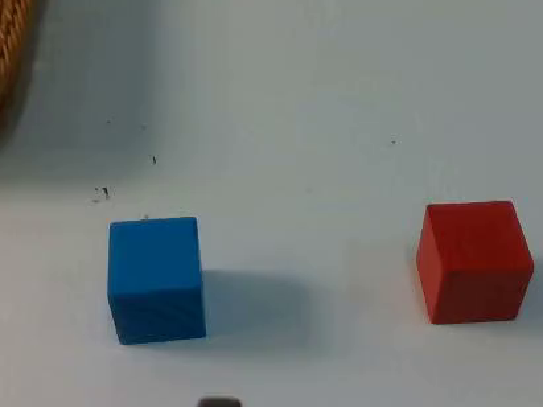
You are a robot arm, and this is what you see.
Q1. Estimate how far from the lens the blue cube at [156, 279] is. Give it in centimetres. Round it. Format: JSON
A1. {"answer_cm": 42}

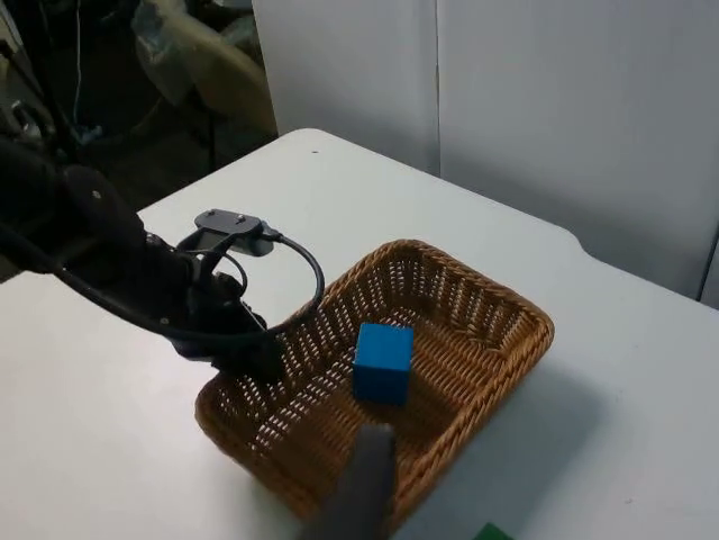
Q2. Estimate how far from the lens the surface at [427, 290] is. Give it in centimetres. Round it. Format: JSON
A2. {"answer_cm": 73}

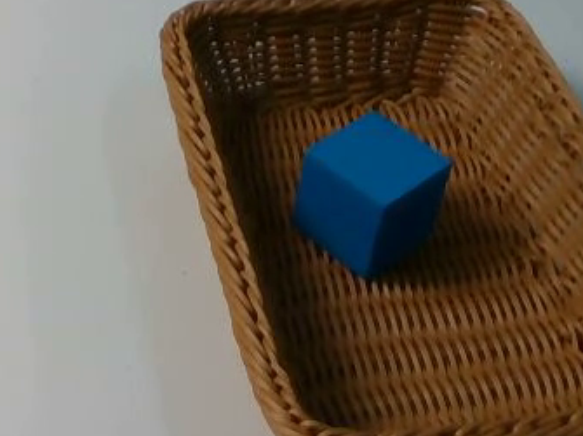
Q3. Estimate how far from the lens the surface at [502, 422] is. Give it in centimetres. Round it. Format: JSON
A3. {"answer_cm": 41}

